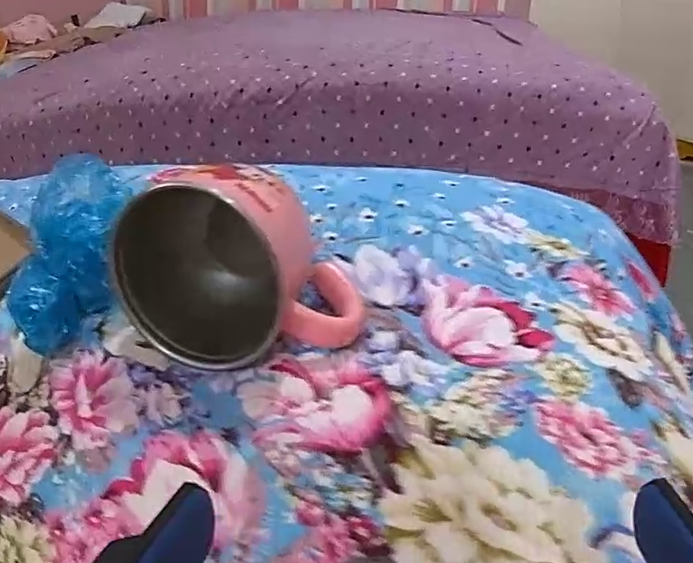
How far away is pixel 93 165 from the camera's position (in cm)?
22.7

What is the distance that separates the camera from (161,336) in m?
0.210

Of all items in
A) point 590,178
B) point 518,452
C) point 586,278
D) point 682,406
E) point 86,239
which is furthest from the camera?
point 590,178

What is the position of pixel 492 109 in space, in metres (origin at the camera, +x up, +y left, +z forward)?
(0.290, -0.233, 0.798)

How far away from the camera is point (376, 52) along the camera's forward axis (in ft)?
3.027

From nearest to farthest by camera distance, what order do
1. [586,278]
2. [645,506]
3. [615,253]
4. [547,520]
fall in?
[645,506], [547,520], [586,278], [615,253]

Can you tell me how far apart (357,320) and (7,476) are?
0.159 metres

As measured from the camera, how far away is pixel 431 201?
0.294 metres

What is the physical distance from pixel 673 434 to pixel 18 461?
0.256 meters

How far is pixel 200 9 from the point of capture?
99.71 inches

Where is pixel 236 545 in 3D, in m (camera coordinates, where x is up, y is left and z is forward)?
(-0.078, 0.036, 0.138)

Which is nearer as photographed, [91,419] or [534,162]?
[91,419]

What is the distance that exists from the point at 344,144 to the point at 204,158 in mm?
258

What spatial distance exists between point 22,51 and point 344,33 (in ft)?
4.533

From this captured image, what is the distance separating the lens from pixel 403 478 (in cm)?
15.2

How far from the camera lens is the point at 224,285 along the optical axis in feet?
0.768

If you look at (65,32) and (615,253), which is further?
(65,32)

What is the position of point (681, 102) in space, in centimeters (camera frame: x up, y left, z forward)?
(88.3, -150.1, 190.9)

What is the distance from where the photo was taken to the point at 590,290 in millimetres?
230

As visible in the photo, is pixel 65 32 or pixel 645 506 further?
pixel 65 32

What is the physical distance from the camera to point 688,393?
0.633 feet

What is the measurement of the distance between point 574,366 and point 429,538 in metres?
0.095

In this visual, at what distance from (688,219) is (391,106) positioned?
4.161 feet
